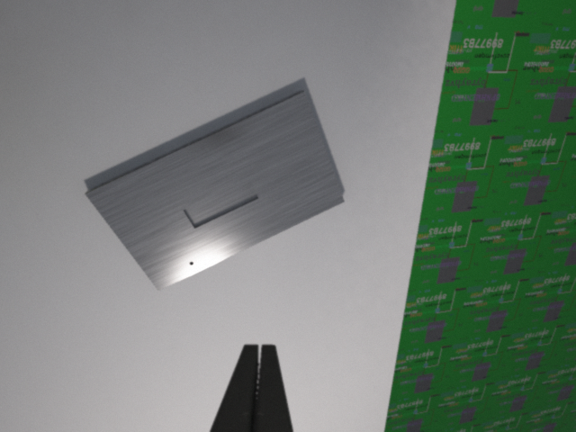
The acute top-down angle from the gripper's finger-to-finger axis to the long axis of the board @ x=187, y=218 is 24 degrees.
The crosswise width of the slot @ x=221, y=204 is 2 cm.
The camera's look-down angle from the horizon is 63 degrees.
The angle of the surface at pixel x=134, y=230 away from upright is 90 degrees.
